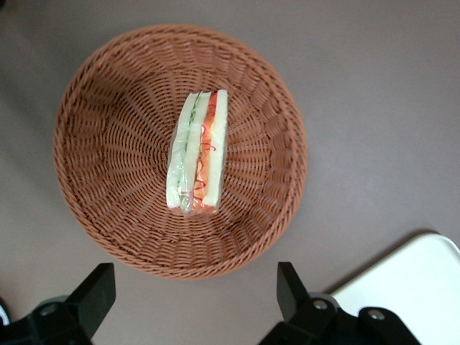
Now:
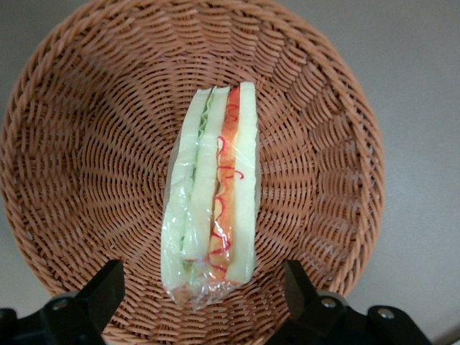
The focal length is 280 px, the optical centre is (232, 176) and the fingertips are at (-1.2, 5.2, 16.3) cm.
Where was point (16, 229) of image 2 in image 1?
[63, 185]
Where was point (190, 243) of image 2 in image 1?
[183, 181]
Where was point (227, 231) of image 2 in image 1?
[204, 178]
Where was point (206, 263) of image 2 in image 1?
[191, 195]
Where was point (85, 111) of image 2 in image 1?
[110, 105]
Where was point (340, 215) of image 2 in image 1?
[281, 180]
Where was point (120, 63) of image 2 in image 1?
[137, 73]
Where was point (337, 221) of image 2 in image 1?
[279, 184]
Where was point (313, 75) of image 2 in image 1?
[263, 88]
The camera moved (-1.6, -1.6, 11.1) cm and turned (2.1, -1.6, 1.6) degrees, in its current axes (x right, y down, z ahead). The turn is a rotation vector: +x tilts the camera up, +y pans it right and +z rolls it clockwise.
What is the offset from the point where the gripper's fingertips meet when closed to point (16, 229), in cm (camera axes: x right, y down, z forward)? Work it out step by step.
Same point in image 1: (63, 185)
Lens distortion: small
Corrected for the turn = (63, 185) rotated by (-2.1, 1.6, -1.6) degrees = (74, 200)
Parallax in x = 74 - 16 = 58 px
Pixels from centre = 74 - 232 = -158 px
Depth = (focal length * move right - pixels from centre * move ahead) / parallax = (280 * (-1.6) - (-158) * 11.1) / 58 = (-448 - (-1753.8)) / 58 = 1305.8 / 58 = 22.5 cm
Right of the camera: about -17.6 cm
Down from the camera: about 4.3 cm
Offset = (right, down, depth) - fingertips = (-17.6, 4.3, 22.5) - (-1.2, 5.2, 16.3) = (-16.4, -0.9, 6.2) cm
Would the fingertips close on that exact spot? no
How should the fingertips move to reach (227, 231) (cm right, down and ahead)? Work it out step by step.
Same point in image 1: (204, 178)
Lens distortion: small
Corrected for the turn = (204, 178) rotated by (-2.1, 1.6, -1.6) degrees = (212, 189)
Parallax in y = 189 - 231 = -42 px
Pixels from centre = 189 - 176 = 13 px
Depth = (focal length * move down - pixels from centre * move ahead) / parallax = (280 * (-1.6) - 13 * 11.1) / (-42) = (-448 - 144.3) / (-42) = -592.3 / (-42) = 14.1 cm
Right of the camera = (x - centre x) * depth / focal length = (227 - 232) * 14.1 / 280 = -0.3 cm
Down from the camera = (y - centre y) * depth / focal length = (231 - 176) * 14.1 / 280 = 2.8 cm
Offset = (right, down, depth) - fingertips = (-0.3, 2.8, 14.1) - (-1.2, 5.2, 16.3) = (0.9, -2.4, -2.2) cm
Would the fingertips close on that exact spot? no
